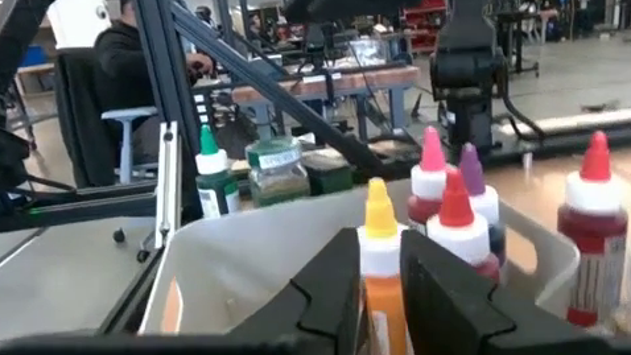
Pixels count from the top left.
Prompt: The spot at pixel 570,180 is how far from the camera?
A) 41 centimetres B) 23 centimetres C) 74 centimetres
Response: B) 23 centimetres

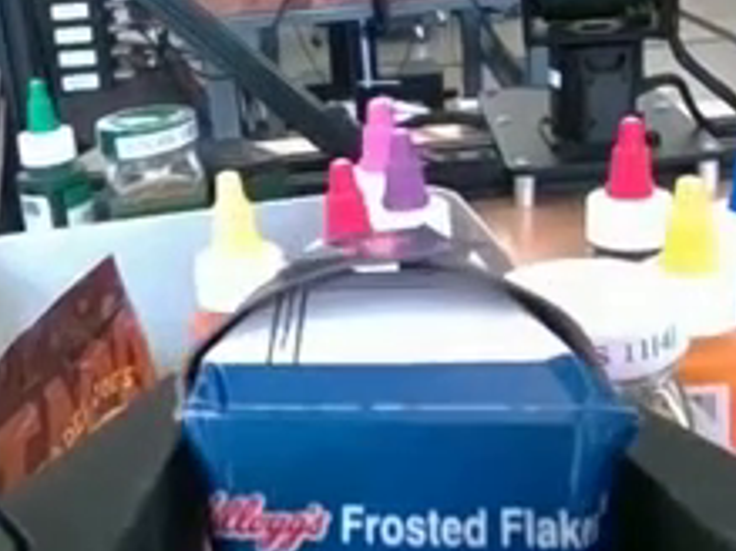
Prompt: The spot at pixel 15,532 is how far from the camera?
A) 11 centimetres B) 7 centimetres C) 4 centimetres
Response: B) 7 centimetres

